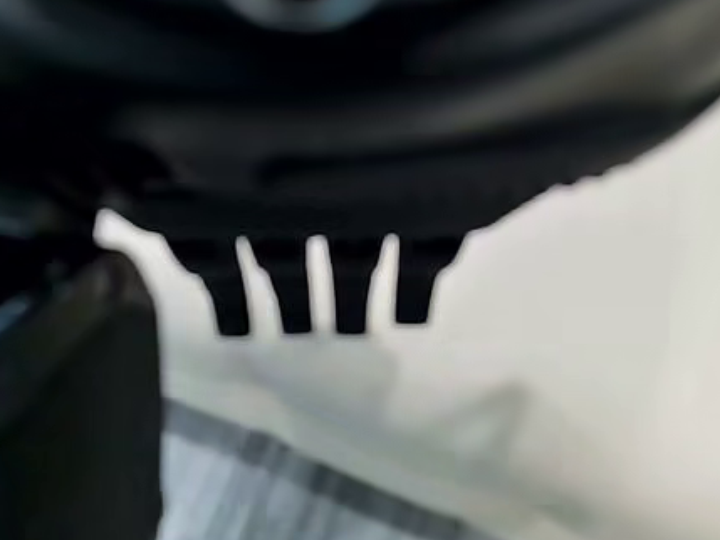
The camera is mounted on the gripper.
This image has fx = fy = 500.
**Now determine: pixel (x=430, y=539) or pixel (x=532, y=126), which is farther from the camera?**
pixel (x=430, y=539)

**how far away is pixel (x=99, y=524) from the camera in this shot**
approx. 8 centimetres

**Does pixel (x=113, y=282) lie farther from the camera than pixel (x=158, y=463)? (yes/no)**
no

